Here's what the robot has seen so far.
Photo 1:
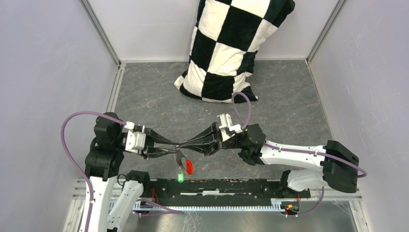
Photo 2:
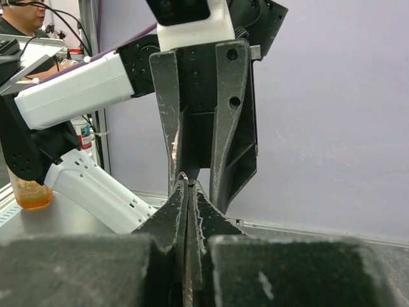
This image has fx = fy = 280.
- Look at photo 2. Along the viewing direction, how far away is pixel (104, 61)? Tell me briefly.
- Somewhere near 11.7 inches.
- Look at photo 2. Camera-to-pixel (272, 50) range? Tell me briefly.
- Pixel (272, 50) sits about 23.0 inches away.
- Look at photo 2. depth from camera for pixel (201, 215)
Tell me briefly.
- Roughly 3.7 inches.
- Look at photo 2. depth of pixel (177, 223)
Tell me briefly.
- About 3.5 inches from the camera.
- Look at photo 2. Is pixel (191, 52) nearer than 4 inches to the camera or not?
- no
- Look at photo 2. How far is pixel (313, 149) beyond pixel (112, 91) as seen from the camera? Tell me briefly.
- Just about 13.7 inches.
